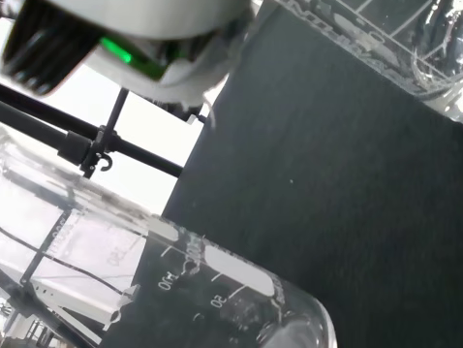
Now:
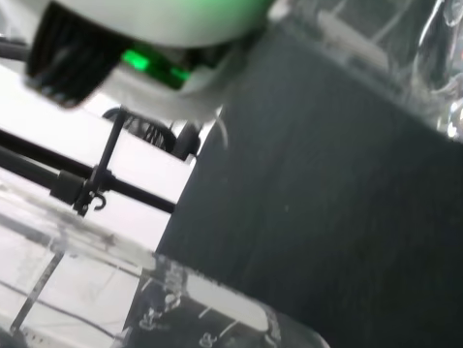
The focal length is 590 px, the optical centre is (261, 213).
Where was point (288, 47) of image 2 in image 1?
[296, 18]
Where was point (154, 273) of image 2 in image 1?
[177, 244]
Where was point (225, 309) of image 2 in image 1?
[235, 275]
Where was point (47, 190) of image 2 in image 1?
[55, 150]
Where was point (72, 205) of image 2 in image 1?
[79, 166]
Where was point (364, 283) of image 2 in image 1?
[360, 255]
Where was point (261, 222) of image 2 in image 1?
[266, 192]
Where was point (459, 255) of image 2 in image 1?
[444, 234]
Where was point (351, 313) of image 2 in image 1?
[346, 281]
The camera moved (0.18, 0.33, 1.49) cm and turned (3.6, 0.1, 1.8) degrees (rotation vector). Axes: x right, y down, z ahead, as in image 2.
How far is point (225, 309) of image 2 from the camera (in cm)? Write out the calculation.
Match in image 1: (235, 275)
Lens distortion: small
Without the rotation = (235, 275) rotated by (-3.6, -0.1, -1.8) degrees = (236, 314)
Disparity in x = 236 - 225 = 11 px
Pixels from centre = 236 - 261 = -25 px
Depth = (focal length * move right - pixels from centre * move ahead) / disparity = (590 * 0.18 - (-25) * 1.49) / 11 = (106.2 - (-37.25)) / 11 = 143.45 / 11 = 13.0 cm
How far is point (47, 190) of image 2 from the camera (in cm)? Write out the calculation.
Match in image 1: (55, 150)
Lens distortion: small
Without the rotation = (55, 150) rotated by (-3.6, -0.1, -1.8) degrees = (53, 194)
Disparity in x = 53 - 47 = 6 px, too small to triangulate
Depth ~ 65.1 cm
